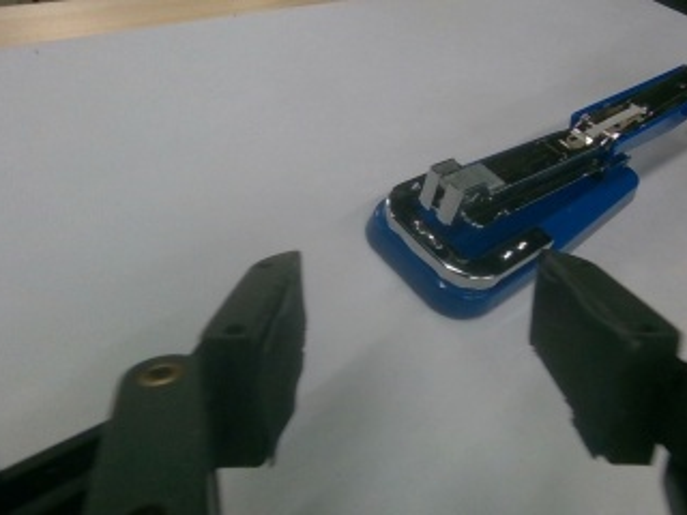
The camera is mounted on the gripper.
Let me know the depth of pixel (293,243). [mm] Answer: Approximately 177 millimetres.
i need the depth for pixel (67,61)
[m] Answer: About 0.238 metres from the camera.
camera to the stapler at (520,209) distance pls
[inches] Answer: Maybe 6.6 inches.
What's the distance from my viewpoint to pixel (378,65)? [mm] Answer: Maybe 276 millimetres.
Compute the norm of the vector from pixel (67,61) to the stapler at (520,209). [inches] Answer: I get 9.0 inches.
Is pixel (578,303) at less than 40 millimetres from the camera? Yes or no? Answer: no
